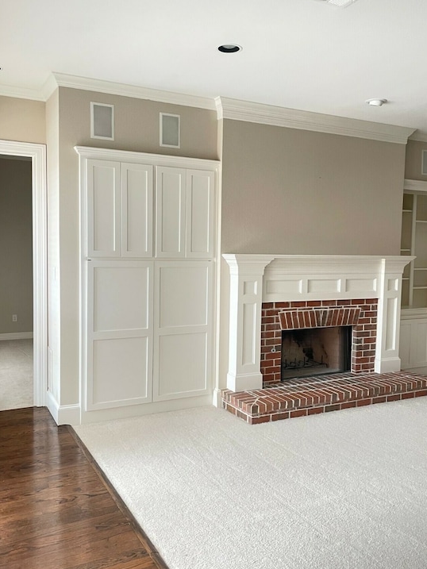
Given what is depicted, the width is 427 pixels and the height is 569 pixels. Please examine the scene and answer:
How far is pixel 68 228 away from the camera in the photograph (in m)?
4.08

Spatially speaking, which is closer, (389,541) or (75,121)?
(389,541)

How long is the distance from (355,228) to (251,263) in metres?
1.35

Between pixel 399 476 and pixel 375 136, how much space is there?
131 inches

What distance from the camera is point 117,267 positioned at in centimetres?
425

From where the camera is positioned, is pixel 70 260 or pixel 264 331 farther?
pixel 264 331

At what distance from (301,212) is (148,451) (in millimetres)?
2596

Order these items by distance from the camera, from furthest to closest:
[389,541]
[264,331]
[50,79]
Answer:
[264,331], [50,79], [389,541]

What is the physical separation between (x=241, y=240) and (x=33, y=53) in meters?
2.22

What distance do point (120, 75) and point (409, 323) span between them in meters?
4.03

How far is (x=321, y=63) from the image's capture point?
3624 millimetres

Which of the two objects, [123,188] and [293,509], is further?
[123,188]

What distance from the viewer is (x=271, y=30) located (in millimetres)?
3052

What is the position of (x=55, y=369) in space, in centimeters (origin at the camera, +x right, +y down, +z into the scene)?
(-128, 69, 429)

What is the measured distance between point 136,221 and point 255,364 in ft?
5.48

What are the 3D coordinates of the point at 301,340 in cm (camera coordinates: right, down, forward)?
(91, 57, 548)

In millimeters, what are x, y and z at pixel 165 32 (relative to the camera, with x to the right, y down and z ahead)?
(-282, -1480, 3088)

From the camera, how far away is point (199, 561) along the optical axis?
95.9 inches

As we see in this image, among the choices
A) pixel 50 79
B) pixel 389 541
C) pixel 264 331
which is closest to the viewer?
pixel 389 541

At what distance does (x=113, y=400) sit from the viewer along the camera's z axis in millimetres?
4325

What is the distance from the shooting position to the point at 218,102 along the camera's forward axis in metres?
4.51

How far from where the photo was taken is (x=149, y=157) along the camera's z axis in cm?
428

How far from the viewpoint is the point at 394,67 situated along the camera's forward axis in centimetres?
368
